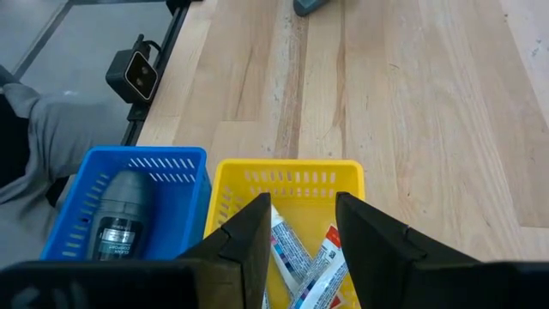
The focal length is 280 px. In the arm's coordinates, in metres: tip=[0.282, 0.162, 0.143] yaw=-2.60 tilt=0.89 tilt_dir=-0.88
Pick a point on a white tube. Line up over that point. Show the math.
White tube: at (317, 292)
Spot straight below the gripper: (318, 255)
Gap right in the image ≈ -0.002 m
Gap up in the image ≈ -0.025 m
Image right, in the arm's axes = (cos(yaw), sin(yaw)) = (cos(-2.60), sin(-2.60)) = (-0.857, -0.516)
Image up, in the arm's axes = (-sin(yaw), cos(yaw)) = (0.516, -0.857)
Move = gap right × image right + gap up × image up = -0.002 × (-0.857, -0.516) + (-0.025) × (0.516, -0.857) = (-0.011, 0.022) m
Target = tip + move = (0.282, 0.162) + (-0.011, 0.022) = (0.271, 0.184) m
Distance to move = √((-0.011)² + 0.022²) = 0.025 m
Lined up already (within 0.02 m)? 0.025 ≥ 0.02, so no
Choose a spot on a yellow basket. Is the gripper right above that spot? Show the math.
Yellow basket: at (302, 183)
Spot straight below the gripper: (318, 255)
Gap right in the image ≈ -0.009 m
Gap up in the image ≈ 0.058 m
Image right, in the arm's axes = (cos(yaw), sin(yaw)) = (cos(-2.60), sin(-2.60)) = (-0.857, -0.516)
Image up, in the arm's axes = (-sin(yaw), cos(yaw)) = (0.516, -0.857)
Move = gap right × image right + gap up × image up = -0.009 × (-0.857, -0.516) + 0.058 × (0.516, -0.857) = (0.038, -0.045) m
Target = tip + move = (0.282, 0.162) + (0.038, -0.045) = (0.320, 0.117) m
Distance to move = √(0.038² + (-0.045)²) = 0.059 m
Lined up (within 0.02 m)? 0.059 ≥ 0.02, so no
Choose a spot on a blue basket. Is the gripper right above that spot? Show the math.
Blue basket: at (174, 164)
Spot straight below the gripper: (318, 255)
Gap right in the image ≈ -0.121 m
Gap up in the image ≈ 0.079 m
Image right, in the arm's axes = (cos(yaw), sin(yaw)) = (cos(-2.60), sin(-2.60)) = (-0.857, -0.516)
Image up, in the arm's axes = (-sin(yaw), cos(yaw)) = (0.516, -0.857)
Move = gap right × image right + gap up × image up = -0.121 × (-0.857, -0.516) + 0.079 × (0.516, -0.857) = (0.144, -0.005) m
Target = tip + move = (0.282, 0.162) + (0.144, -0.005) = (0.426, 0.157) m
Distance to move = √(0.144² + (-0.005)²) = 0.144 m
Lined up (within 0.02 m)? 0.144 ≥ 0.02, so no
